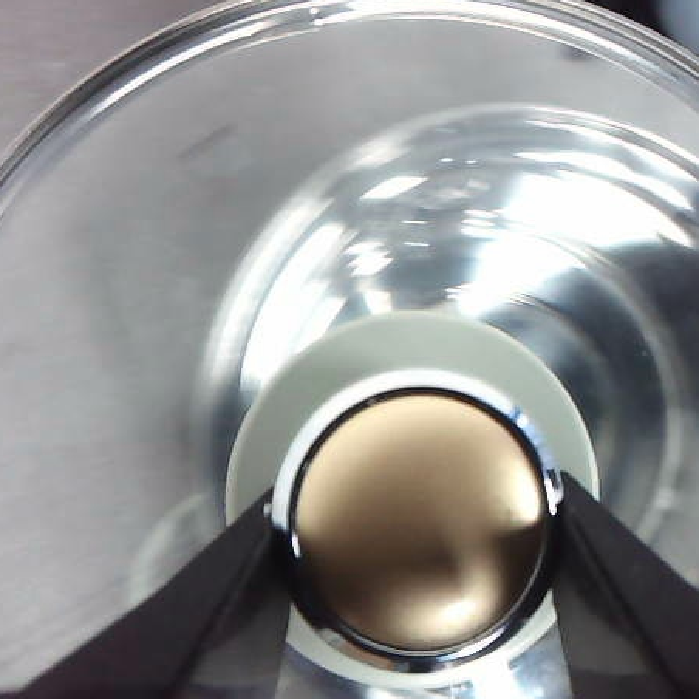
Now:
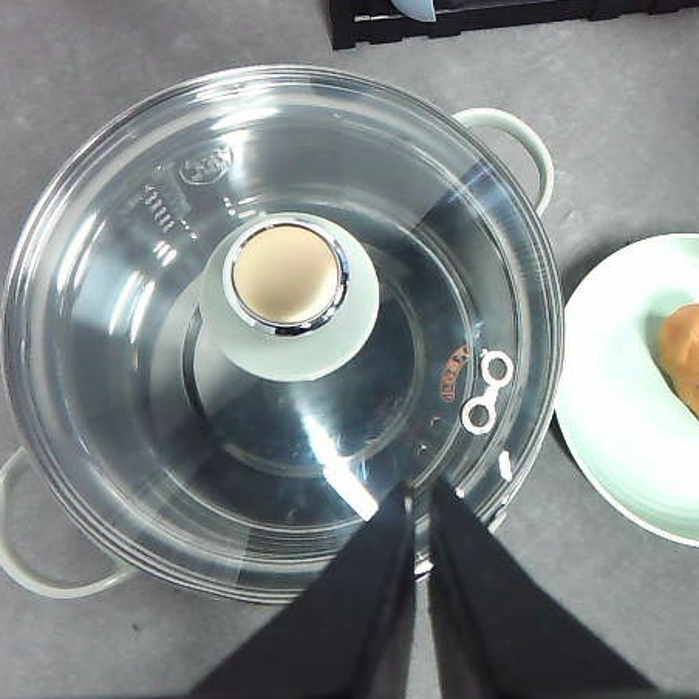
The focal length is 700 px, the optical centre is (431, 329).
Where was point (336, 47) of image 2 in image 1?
hidden
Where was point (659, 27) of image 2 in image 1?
out of view
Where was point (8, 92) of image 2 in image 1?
hidden
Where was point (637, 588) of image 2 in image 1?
out of view
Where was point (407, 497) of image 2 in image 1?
on the gripper
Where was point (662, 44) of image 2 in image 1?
out of view
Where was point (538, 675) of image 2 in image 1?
on the gripper
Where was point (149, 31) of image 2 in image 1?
out of view
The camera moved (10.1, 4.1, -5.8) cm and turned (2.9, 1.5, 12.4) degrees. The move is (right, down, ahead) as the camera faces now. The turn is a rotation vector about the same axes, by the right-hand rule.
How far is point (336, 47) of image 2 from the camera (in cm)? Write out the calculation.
Same point in image 1: hidden, so can't triangulate
Estimated depth ≈ 50.5 cm
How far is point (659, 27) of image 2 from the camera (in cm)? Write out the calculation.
Same point in image 1: out of view, so can't triangulate
Estimated depth ≈ 54.7 cm
